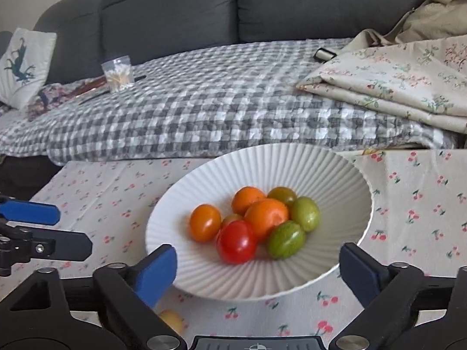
the green fruit located at (288,238) depth ... 10 inches.
the white ribbed plate located at (319,173) camera distance ... 13 inches.
distance from camera to the red tomato located at (237,244) ... 10 inches.
